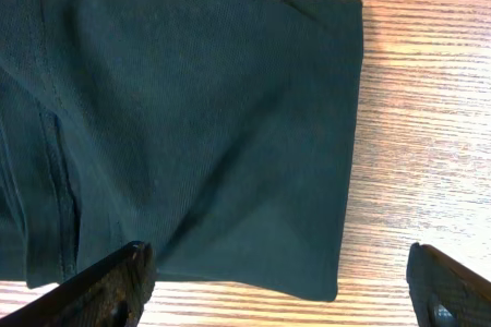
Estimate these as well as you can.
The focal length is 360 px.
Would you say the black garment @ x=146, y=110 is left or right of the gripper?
left
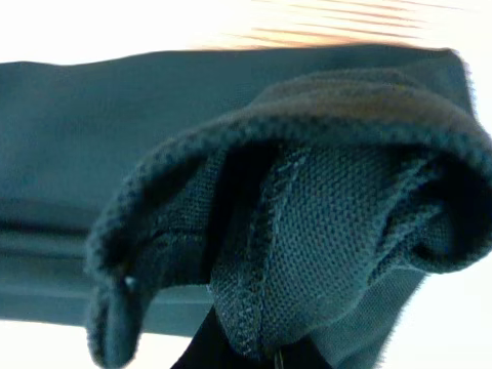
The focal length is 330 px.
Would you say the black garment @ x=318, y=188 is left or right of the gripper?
right
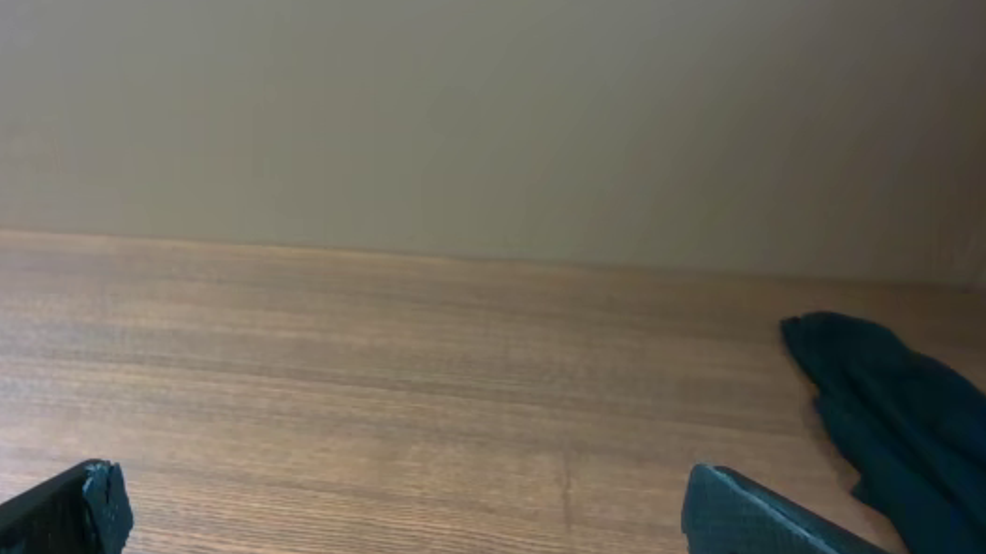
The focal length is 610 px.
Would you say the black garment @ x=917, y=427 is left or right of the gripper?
right
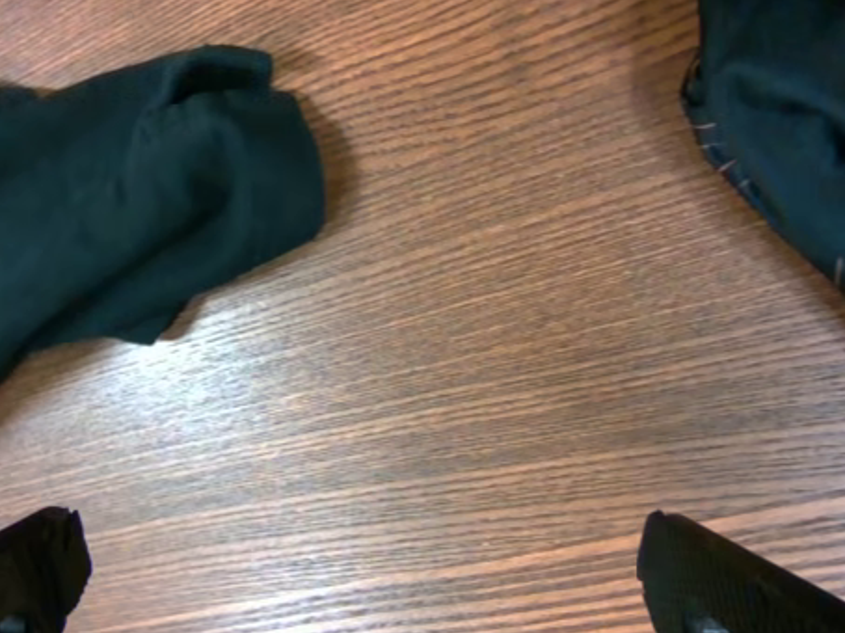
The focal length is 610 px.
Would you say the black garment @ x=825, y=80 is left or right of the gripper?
right
